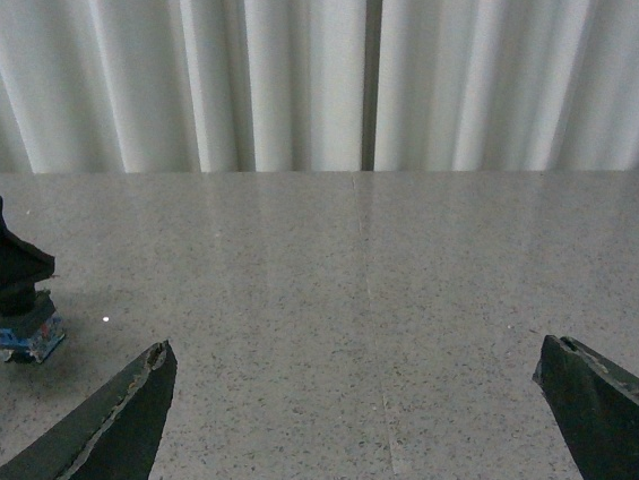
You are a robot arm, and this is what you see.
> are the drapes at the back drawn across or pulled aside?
they're drawn across, covering the whole background.
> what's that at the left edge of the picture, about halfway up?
it's a dark object with a blue patterned, blocky lower part, cut off by the edge of the frame, and it's not clear exactly what it is.
> Estimate the real-world distance between the curtain seen at (285, 67) and pixel (305, 456). Answer in inches.
Around 20.7 in.
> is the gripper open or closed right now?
it's open, with its two fingers spread wide apart.
> What's the camera's distance to pixel (343, 52) in inches?
24.1 in, roughly.
